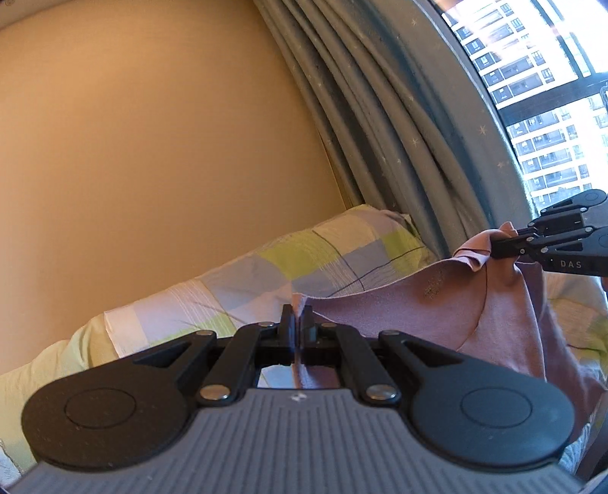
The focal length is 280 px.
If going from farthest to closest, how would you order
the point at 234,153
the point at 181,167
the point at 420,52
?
the point at 234,153
the point at 181,167
the point at 420,52

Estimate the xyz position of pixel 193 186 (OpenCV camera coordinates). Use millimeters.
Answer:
(-308, -165, 790)

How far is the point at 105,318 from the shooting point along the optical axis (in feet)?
1.503

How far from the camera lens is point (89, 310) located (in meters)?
0.591

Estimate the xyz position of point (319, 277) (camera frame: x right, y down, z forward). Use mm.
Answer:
(50, 81, 664)

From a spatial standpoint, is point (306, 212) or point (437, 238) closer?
point (437, 238)

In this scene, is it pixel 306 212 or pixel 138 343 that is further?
pixel 306 212

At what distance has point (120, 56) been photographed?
2.182 ft

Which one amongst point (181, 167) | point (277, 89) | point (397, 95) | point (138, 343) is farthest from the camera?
point (277, 89)

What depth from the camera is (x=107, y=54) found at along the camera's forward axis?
0.641 meters

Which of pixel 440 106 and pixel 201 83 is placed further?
pixel 201 83

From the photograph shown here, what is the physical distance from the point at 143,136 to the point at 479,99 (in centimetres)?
94.4

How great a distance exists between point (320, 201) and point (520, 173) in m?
0.692

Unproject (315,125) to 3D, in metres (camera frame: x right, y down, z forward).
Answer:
(0.070, -0.463, 1.060)

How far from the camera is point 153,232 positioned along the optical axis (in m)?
0.713

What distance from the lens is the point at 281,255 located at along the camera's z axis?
0.676m

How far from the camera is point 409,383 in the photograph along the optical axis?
0.065 m

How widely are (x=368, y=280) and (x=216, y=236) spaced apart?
445mm

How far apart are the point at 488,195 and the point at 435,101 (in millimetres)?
297

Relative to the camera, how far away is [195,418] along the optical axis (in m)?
0.049

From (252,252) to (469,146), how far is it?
25.25 inches

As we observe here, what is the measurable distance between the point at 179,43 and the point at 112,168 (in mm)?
539

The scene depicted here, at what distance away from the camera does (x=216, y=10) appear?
0.862 metres
